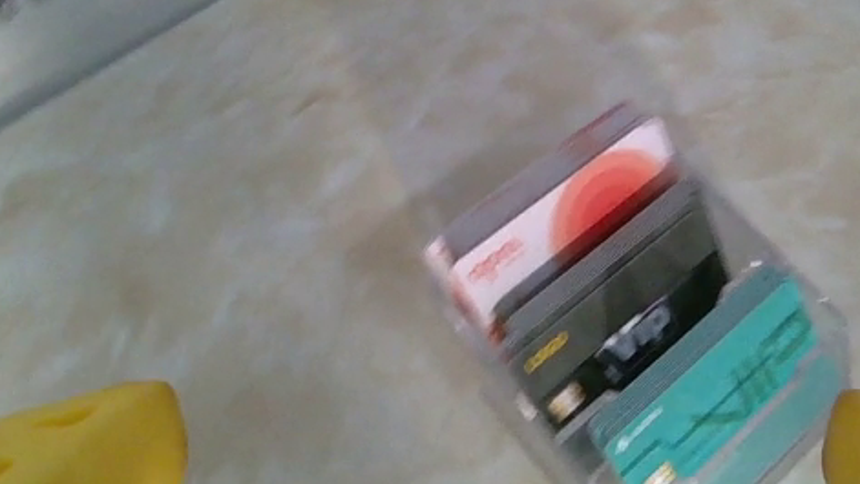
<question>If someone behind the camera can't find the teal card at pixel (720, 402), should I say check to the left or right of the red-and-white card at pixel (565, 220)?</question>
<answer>right</answer>
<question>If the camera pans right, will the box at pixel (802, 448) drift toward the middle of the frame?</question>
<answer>yes</answer>
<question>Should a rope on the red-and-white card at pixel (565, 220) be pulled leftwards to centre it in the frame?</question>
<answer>yes</answer>
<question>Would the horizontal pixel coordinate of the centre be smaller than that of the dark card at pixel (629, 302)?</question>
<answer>yes</answer>
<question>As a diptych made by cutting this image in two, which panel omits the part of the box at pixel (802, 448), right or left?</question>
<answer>left</answer>
